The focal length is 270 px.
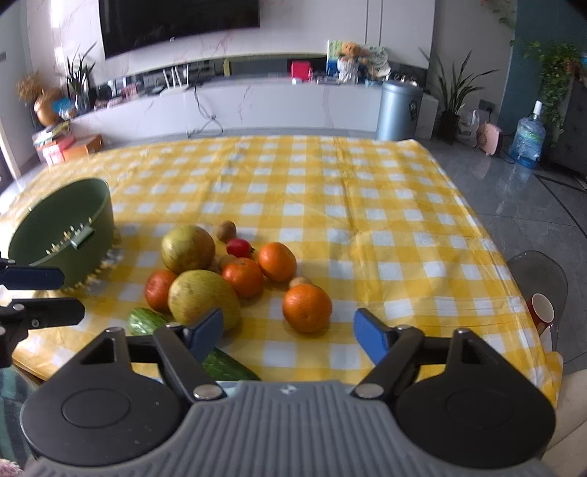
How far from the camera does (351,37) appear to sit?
1.433 meters

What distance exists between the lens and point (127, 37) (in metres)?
1.286

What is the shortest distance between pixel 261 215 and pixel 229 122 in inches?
60.86

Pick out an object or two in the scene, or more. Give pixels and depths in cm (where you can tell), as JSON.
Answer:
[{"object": "grey chair", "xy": [539, 271]}, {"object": "cucumber", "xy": [146, 320], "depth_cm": 23.5}, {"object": "red cup", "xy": [541, 308]}, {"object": "lone orange", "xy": [307, 308], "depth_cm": 24.7}, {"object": "cloth", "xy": [330, 191], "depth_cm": 44.3}, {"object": "green colander bowl", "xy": [95, 228], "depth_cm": 28.1}]

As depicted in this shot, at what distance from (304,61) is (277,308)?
1904 mm

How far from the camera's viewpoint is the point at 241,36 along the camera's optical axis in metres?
1.456

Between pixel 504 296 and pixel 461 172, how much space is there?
4.645 feet

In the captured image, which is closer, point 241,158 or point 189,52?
point 241,158

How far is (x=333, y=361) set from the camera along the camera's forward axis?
243 mm

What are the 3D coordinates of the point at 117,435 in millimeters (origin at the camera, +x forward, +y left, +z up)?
(36, 33, -37)

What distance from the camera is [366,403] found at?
0.052m

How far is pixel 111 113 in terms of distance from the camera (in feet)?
5.155

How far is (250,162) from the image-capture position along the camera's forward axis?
521 mm

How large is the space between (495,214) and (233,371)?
4.702 feet

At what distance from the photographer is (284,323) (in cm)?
27.4

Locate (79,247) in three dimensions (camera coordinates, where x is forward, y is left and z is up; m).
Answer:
(0.249, 0.241, 0.000)

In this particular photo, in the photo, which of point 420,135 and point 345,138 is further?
point 420,135

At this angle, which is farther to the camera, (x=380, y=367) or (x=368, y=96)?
(x=368, y=96)
